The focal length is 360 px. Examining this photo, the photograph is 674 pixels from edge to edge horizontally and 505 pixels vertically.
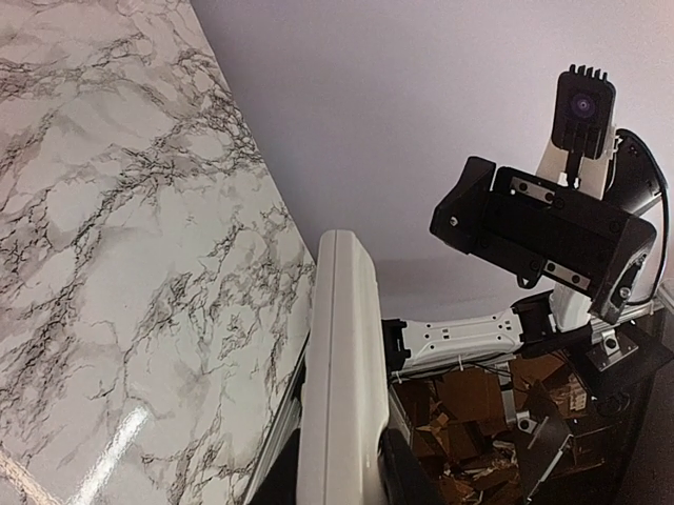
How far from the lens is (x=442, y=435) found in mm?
2095

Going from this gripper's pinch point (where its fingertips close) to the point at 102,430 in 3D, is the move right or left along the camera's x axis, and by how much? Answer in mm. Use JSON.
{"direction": "left", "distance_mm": 192}

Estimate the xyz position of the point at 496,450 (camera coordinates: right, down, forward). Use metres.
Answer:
(1.373, 1.715, 2.676)

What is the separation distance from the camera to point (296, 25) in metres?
0.528

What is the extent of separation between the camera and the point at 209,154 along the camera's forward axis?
457 mm

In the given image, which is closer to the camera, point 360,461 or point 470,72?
point 360,461

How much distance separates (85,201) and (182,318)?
0.154m

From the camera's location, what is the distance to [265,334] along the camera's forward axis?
473mm

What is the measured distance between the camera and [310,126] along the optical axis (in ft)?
2.003

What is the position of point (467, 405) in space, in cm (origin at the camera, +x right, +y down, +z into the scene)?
(92.7, 109.4, 240.8)

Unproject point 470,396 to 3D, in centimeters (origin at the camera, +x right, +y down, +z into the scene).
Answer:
(92.6, 99.7, 236.1)

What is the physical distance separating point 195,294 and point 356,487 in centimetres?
35.0

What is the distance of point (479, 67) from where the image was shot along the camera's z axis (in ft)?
1.689

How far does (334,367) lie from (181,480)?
293 mm

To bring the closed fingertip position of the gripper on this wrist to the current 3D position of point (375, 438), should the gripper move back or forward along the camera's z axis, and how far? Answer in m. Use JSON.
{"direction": "back", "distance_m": 0.017}

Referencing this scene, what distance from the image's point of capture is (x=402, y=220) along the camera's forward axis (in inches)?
26.34

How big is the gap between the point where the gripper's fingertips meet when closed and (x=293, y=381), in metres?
0.430

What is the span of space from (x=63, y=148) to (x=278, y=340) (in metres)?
0.369

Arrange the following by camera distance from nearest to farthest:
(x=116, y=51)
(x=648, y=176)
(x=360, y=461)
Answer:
(x=360, y=461) → (x=648, y=176) → (x=116, y=51)

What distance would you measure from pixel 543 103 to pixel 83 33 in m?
0.695

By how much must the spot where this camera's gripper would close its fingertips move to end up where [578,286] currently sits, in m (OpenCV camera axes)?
(0.158, -0.035, 0.111)

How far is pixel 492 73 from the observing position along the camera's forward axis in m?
0.515

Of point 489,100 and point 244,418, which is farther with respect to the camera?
point 489,100

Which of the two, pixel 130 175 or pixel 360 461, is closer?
pixel 360 461

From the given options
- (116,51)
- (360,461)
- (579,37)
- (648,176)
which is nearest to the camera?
(360,461)

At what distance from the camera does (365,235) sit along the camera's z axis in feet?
2.276

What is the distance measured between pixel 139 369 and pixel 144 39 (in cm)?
41.6
